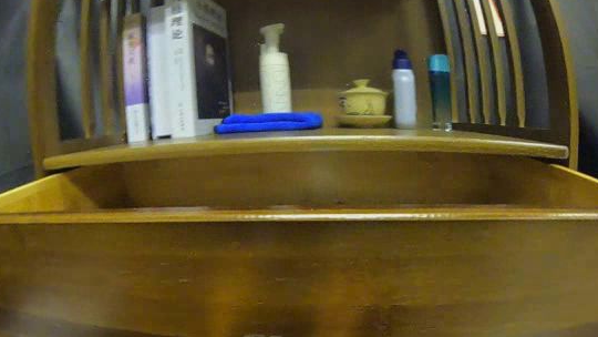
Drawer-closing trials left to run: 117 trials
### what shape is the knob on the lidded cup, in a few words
small and rounded

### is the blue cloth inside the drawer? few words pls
No, it's on the shelf.

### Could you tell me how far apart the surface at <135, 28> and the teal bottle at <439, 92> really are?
472 millimetres.

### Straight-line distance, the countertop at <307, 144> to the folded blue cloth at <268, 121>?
208 millimetres.

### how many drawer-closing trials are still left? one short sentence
There are 117 trials left.

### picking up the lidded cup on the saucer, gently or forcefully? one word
Gently

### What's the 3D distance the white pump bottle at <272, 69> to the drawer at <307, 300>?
476 millimetres.

